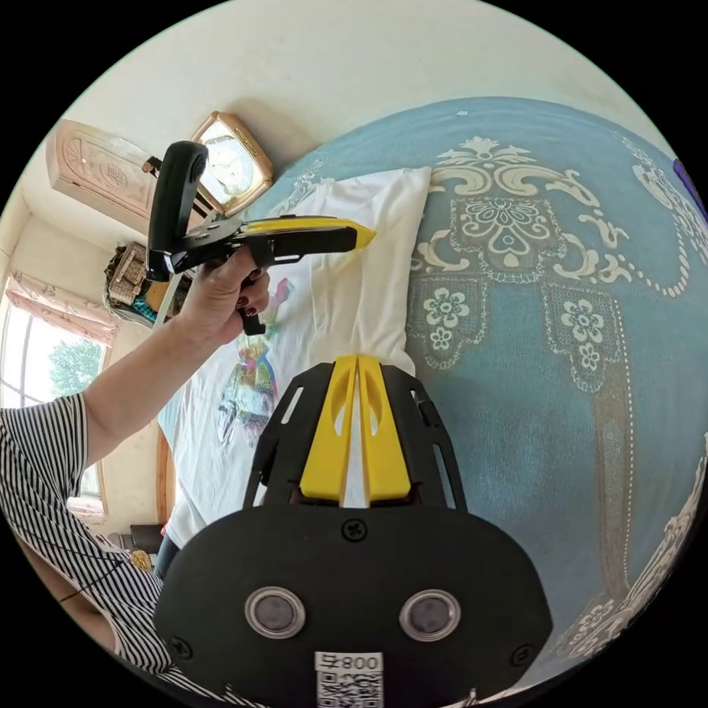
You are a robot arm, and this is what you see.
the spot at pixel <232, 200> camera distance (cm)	65.5
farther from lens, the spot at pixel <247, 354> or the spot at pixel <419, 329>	spot at pixel <247, 354>
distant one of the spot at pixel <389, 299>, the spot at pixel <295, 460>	spot at pixel <389, 299>
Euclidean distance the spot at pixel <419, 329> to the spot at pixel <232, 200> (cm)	93.5
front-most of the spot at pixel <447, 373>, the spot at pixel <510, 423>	spot at pixel <510, 423>
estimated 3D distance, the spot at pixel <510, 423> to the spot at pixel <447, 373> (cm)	5.8
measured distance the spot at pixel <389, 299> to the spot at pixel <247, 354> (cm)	22.9
